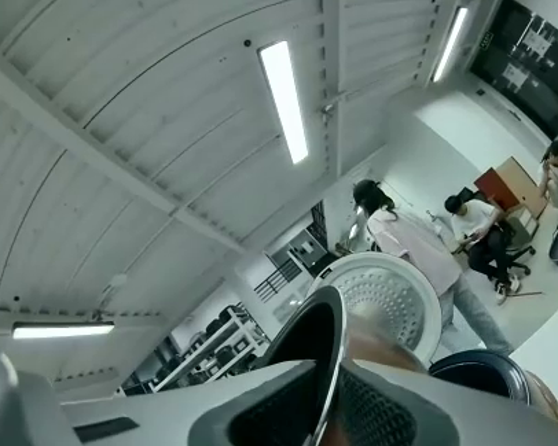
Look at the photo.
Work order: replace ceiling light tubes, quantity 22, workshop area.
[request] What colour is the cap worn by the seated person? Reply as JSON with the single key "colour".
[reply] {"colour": "black"}
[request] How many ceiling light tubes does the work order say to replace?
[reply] 22 tubes
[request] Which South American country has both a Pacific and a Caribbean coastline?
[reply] Colombia has coastlines on both the Pacific Ocean and the Caribbean Sea.
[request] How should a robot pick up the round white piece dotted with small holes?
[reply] Grip it gently by its rim and keep it steady while lifting.
[request] Estimate depth: the point at x=452, y=207.
[reply] 5.6 ft
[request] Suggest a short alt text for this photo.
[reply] Tilted gripper view of a busy workshop
